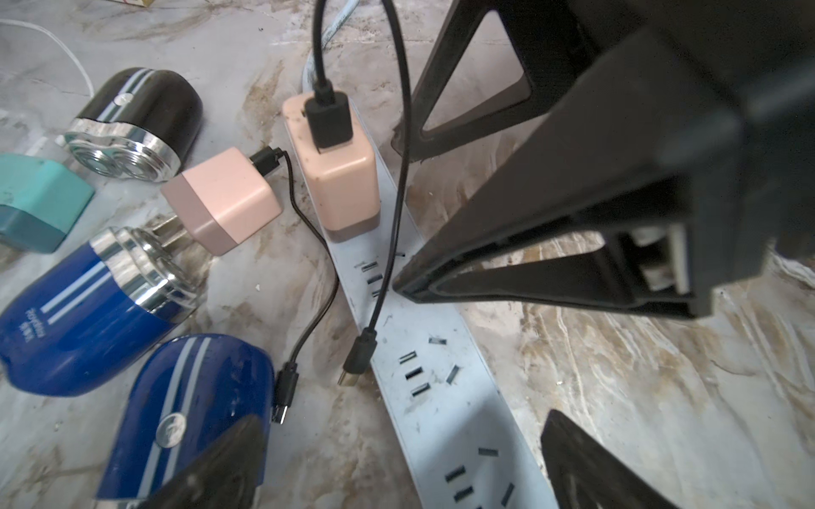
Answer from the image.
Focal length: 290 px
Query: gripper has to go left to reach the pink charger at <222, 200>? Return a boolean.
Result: True
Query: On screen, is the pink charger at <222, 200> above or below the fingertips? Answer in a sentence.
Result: The pink charger at <222, 200> appears above the fingertips in the 2D image.
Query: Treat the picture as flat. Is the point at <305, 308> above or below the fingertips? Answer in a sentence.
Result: The point at <305, 308> appears above the fingertips in the picture.
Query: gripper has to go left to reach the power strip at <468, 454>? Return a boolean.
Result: False
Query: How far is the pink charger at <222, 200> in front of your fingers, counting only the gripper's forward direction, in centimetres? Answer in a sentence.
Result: The axial distance from the jaws to the pink charger at <222, 200> is 8.3 cm.
